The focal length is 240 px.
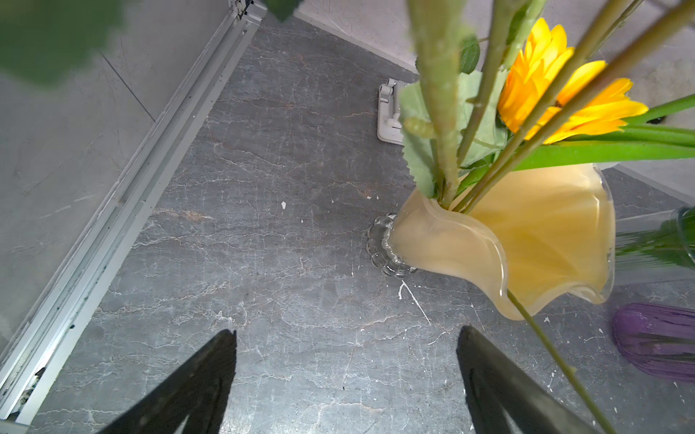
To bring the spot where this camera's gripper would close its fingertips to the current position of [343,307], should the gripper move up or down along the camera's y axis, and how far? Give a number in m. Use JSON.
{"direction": "down", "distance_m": 0.075}

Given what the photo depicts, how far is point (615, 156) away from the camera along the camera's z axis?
123 mm

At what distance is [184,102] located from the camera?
37.7 centimetres

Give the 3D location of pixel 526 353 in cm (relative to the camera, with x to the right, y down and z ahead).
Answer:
(27.2, 20.7, 36.8)

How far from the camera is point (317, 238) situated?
0.34 m

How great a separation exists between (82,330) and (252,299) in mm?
174

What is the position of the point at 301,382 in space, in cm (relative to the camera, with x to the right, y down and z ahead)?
(-5.5, 19.8, 29.2)

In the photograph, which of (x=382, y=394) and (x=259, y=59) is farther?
(x=259, y=59)

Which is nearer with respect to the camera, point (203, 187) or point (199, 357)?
point (199, 357)

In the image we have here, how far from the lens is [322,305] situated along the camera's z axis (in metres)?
0.32

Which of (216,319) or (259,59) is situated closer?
(216,319)

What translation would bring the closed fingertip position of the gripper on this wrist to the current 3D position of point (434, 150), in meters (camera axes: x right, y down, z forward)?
(0.039, -0.074, 0.014)

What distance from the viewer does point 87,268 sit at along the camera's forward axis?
29.5 cm

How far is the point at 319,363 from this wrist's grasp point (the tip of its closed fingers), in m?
0.25

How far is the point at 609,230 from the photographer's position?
0.16 meters

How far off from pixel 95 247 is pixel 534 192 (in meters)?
0.49

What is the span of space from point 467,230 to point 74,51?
395 mm

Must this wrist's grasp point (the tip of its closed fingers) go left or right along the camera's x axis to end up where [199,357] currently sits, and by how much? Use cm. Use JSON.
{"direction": "left", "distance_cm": 4.7}

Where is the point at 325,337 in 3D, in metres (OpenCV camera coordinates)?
(-0.027, 0.157, 0.311)

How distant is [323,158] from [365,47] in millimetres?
251

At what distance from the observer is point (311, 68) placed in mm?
424

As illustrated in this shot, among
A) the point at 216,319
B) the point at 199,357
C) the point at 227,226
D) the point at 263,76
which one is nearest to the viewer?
the point at 199,357

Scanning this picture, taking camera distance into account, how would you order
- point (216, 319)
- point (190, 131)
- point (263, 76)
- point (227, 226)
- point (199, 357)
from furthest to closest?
1. point (263, 76)
2. point (190, 131)
3. point (227, 226)
4. point (216, 319)
5. point (199, 357)

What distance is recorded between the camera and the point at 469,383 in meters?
0.09

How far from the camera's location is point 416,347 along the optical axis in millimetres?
334

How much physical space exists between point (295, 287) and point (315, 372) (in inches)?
3.87

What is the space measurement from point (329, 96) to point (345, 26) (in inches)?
6.15
